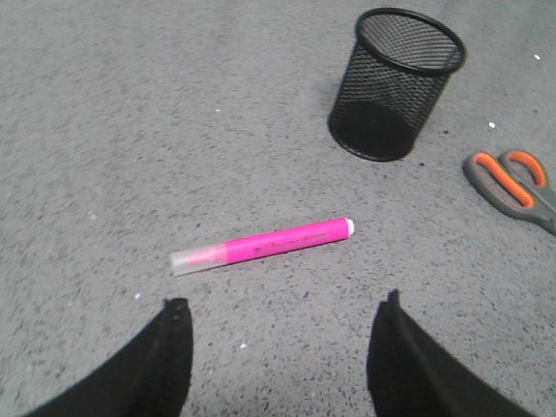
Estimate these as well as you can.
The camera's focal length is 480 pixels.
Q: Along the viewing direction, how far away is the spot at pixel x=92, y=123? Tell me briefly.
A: 0.385 meters or so.
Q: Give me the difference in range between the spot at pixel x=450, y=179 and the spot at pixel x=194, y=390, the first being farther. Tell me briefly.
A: Something like 0.147 meters.
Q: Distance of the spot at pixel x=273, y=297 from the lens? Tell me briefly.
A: Looks like 0.313 meters.
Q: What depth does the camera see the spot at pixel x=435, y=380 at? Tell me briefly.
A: The spot at pixel x=435, y=380 sits about 0.080 meters away.
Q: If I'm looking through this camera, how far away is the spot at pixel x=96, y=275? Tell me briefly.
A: The camera is 0.302 meters from the spot at pixel x=96, y=275.
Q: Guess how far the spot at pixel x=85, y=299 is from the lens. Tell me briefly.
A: Maybe 0.291 meters.
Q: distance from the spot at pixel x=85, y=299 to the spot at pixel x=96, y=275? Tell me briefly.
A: approx 0.017 meters
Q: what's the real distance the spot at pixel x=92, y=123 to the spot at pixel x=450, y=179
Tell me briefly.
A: Looks like 0.304 meters.
